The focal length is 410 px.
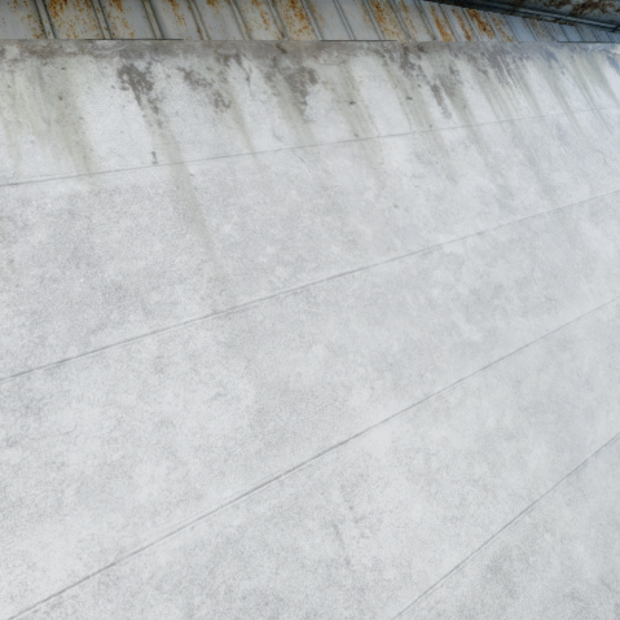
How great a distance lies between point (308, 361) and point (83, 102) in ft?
9.48

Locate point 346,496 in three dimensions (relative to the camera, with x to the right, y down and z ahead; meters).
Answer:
(0.30, 1.49, 3.43)

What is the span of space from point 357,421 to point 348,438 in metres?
0.16

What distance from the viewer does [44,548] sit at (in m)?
2.75

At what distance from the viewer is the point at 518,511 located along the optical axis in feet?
12.9

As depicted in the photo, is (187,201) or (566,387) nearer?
(187,201)

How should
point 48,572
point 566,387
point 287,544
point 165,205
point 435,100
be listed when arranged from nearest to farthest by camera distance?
1. point 48,572
2. point 287,544
3. point 165,205
4. point 566,387
5. point 435,100

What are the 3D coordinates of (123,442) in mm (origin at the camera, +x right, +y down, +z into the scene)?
(-1278, 904, 3015)

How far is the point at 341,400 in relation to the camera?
361cm

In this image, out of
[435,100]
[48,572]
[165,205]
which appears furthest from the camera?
[435,100]

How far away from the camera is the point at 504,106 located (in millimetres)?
5426

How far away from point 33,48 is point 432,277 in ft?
13.5

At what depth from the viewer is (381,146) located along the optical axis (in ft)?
14.7

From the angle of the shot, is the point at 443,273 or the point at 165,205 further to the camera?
the point at 443,273

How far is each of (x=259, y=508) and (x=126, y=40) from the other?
13.7 feet

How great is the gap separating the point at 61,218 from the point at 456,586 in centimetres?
435

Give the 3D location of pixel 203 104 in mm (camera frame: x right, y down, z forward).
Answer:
(-994, -1953, 3870)

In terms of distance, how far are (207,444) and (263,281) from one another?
4.49 ft

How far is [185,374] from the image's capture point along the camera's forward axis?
325 centimetres

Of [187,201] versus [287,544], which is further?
[187,201]

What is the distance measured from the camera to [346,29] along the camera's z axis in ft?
15.6

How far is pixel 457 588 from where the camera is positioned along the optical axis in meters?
3.55

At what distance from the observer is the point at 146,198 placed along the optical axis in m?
3.48
